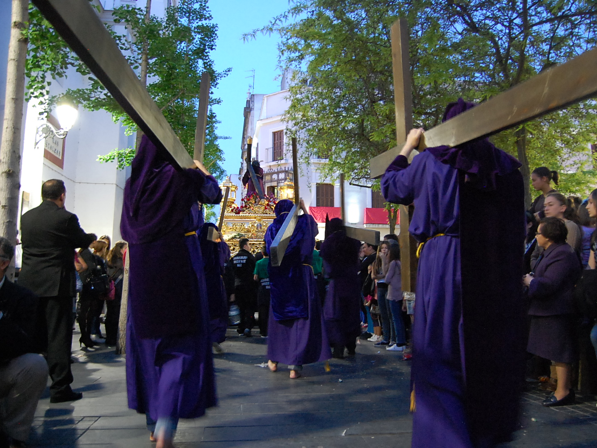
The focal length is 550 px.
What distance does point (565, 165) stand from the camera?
1673cm

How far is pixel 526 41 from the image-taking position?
9064 millimetres

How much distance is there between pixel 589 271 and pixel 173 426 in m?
3.50

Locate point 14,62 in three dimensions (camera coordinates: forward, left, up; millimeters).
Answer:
(5337, 2725, 1554)

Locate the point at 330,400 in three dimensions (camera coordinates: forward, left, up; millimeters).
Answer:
(4978, -291, -1587)

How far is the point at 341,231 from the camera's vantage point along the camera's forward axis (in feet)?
25.1

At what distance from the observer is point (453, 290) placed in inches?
115

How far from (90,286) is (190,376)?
205 inches

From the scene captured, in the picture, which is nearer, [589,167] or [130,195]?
[130,195]

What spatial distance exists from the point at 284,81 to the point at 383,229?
1554 centimetres

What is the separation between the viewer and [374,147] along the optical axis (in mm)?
14168

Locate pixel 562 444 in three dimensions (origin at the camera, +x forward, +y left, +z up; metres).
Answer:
(3.56, -1.71, -1.42)

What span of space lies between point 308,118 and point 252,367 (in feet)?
30.7

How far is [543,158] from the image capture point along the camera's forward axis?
522 inches

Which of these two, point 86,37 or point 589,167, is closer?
point 86,37

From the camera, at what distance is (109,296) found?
857cm

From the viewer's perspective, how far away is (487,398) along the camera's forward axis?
9.39 feet

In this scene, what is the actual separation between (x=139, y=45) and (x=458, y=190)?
8036 mm

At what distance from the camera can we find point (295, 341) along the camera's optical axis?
21.3 ft

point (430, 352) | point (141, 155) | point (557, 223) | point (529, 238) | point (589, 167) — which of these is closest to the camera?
point (430, 352)

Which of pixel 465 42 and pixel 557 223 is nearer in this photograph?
pixel 557 223

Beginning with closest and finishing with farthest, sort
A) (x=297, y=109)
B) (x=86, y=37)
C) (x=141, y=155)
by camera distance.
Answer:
1. (x=86, y=37)
2. (x=141, y=155)
3. (x=297, y=109)

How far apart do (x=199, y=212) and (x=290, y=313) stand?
276cm
